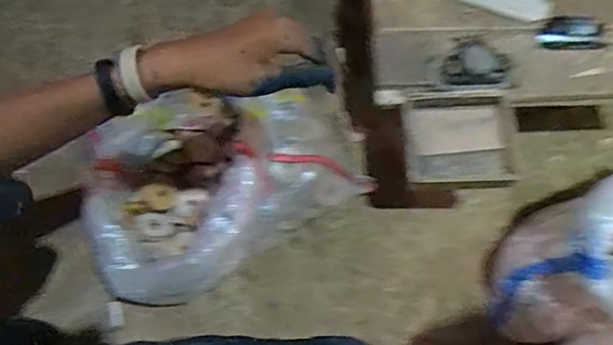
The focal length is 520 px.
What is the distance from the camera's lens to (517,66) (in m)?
0.765

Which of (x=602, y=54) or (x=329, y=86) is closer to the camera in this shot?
(x=329, y=86)

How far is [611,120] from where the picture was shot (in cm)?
92.5

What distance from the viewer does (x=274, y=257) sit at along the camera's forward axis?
0.835 metres

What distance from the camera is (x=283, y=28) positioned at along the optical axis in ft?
1.449

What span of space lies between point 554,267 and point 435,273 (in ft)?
0.580

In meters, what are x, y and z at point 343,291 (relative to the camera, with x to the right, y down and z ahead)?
(0.060, 0.192, 0.836)

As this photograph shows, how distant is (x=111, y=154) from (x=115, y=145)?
15 mm

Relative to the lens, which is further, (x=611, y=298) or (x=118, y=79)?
(x=611, y=298)

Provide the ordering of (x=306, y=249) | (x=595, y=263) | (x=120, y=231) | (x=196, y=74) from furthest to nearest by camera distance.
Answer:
(x=306, y=249) → (x=120, y=231) → (x=595, y=263) → (x=196, y=74)

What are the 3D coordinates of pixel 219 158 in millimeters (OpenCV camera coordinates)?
(-147, -24, 879)

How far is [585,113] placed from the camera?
0.919 metres

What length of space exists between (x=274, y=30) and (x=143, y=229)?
1.517ft

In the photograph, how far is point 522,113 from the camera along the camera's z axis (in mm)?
926

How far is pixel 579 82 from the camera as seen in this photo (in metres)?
0.767

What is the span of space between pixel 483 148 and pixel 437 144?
0.062 m

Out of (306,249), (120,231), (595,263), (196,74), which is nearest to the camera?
(196,74)

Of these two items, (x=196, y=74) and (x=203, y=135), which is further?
(x=203, y=135)

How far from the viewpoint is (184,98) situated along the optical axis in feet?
2.757

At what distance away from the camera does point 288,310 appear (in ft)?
2.715

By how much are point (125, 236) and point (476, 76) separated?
1.830ft

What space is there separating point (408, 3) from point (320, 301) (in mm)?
493

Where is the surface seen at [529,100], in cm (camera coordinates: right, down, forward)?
(32.9, -10.7, 77.0)
